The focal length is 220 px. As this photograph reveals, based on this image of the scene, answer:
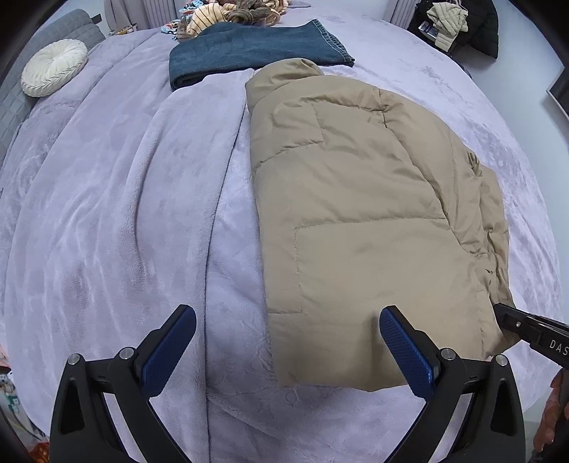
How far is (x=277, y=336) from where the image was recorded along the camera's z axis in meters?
0.148

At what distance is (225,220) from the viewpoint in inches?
9.55

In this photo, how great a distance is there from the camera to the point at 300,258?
0.148 meters

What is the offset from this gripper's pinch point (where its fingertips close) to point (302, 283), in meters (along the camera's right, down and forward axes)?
(0.011, -0.008, 0.013)

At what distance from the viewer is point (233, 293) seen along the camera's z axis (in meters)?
0.221

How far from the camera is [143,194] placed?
9.16 inches

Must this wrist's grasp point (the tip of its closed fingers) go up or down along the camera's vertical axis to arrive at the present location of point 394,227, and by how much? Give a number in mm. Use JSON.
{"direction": "up", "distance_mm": 45}

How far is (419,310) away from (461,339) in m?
0.048

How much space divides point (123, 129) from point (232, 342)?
0.390 m

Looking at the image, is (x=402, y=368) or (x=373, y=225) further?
(x=373, y=225)

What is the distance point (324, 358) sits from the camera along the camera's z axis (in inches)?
5.02

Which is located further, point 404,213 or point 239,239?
point 239,239

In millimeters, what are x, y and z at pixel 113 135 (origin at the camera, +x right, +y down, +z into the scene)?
(-310, -193, 267)

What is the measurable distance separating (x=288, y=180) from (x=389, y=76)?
20.36 inches

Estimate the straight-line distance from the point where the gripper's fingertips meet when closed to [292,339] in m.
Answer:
0.033

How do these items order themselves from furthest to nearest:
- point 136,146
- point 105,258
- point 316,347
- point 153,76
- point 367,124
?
1. point 153,76
2. point 136,146
3. point 105,258
4. point 367,124
5. point 316,347

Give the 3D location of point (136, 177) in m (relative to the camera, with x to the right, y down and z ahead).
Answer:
(-0.193, -0.085, 0.227)

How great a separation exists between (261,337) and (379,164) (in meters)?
0.192

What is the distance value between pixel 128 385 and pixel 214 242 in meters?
0.198

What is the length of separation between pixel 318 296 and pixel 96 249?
270 mm

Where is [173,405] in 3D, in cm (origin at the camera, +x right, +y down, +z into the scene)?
(-11.9, 17.0, 16.1)

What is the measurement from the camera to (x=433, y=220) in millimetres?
140

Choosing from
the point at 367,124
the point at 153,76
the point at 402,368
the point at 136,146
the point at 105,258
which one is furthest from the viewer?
the point at 153,76

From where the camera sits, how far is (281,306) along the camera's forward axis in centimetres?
14.9

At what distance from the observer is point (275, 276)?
15.6cm

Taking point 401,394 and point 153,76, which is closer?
point 401,394

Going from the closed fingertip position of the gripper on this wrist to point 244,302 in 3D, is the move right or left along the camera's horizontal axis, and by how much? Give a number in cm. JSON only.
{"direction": "left", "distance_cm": 4.3}
